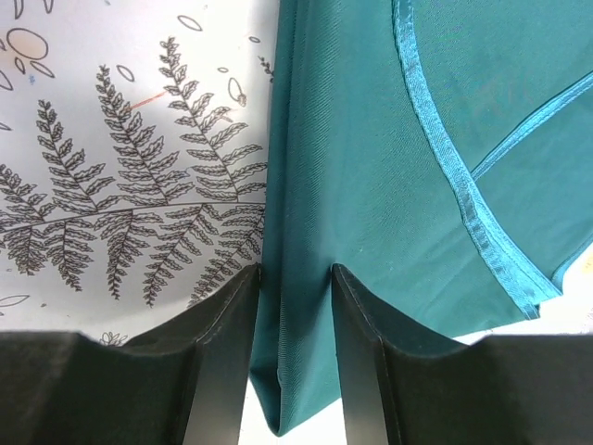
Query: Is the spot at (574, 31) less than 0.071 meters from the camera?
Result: Nope
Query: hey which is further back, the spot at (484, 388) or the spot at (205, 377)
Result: spot at (205, 377)
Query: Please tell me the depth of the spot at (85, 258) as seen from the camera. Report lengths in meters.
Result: 0.119
